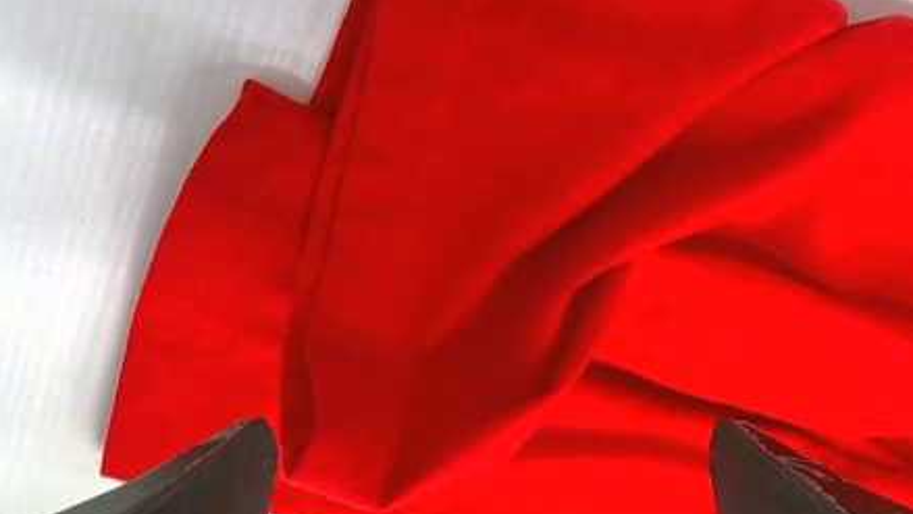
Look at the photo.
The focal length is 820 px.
### The red shirt at x=660, y=204, relative to the gripper: left side or right side?
[a] right [b] left
[a]

### Moving forward 3 centimetres along where it's aimed, does the hand stay short of the red shirt at x=660, y=204?
[a] Yes [b] No
[a]

